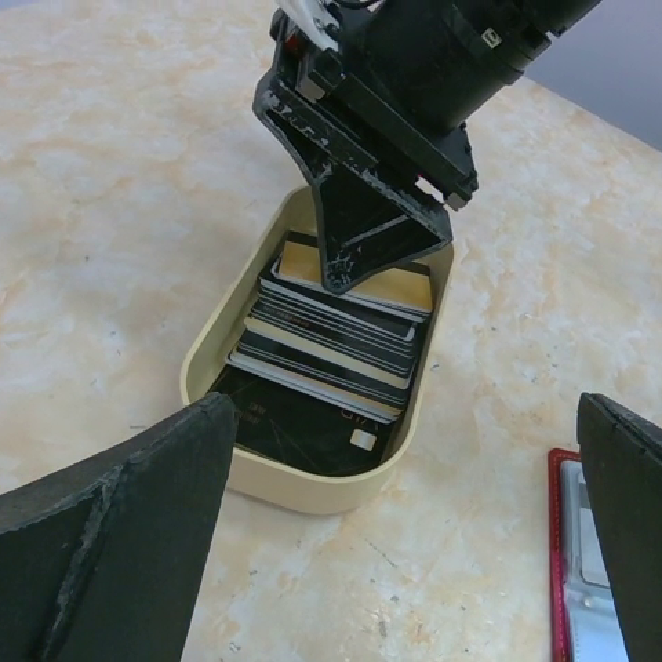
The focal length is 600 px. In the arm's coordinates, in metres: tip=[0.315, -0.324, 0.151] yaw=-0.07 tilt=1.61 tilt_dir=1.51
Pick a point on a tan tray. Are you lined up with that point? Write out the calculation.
Tan tray: pixel (317, 495)
Going straight down, the gripper lands at: (335, 593)
Offset right in the image: about -0.013 m
Offset up in the image: about 0.029 m
Image right, in the arm's axes = (cos(yaw), sin(yaw)) = (cos(-0.07), sin(-0.07)) = (0.998, -0.070)
Image up, in the arm's axes = (-sin(yaw), cos(yaw)) = (0.070, 0.998)
Move = offset right * image right + offset up * image up = -0.013 * (0.998, -0.070) + 0.029 * (0.070, 0.998) = (-0.011, 0.030) m
New position = tip + move = (0.315, -0.324) + (-0.011, 0.030) = (0.304, -0.294) m
Distance to move = sqrt((-0.011)^2 + 0.030^2) = 0.032 m
Lined up (within 0.02 m)? 0.032 >= 0.02, so no
